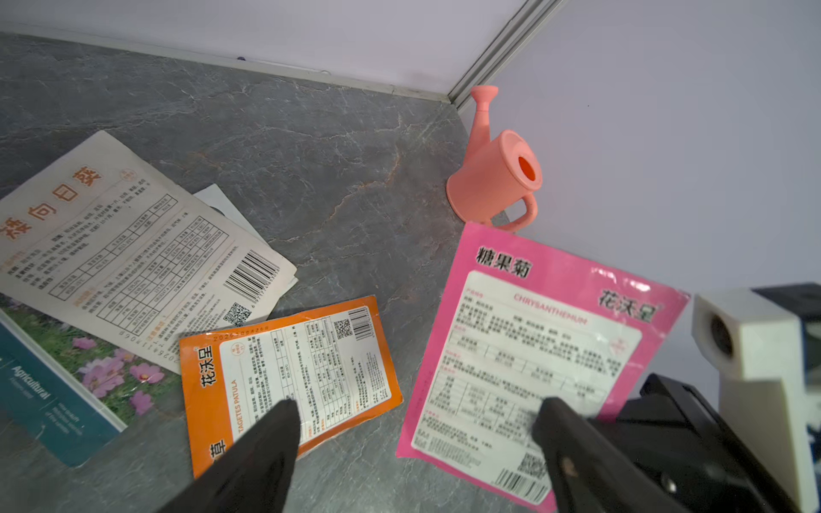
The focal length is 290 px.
- If this photo were rotated 90 degrees clockwise, would the pink packet at (x=548, y=323) be above or below the orange packet at (x=314, y=357)?
= below
- If the orange packet at (x=314, y=357) slides right in the image, does the sideways gap between it and the pink packet at (x=548, y=323) get smaller?
= yes
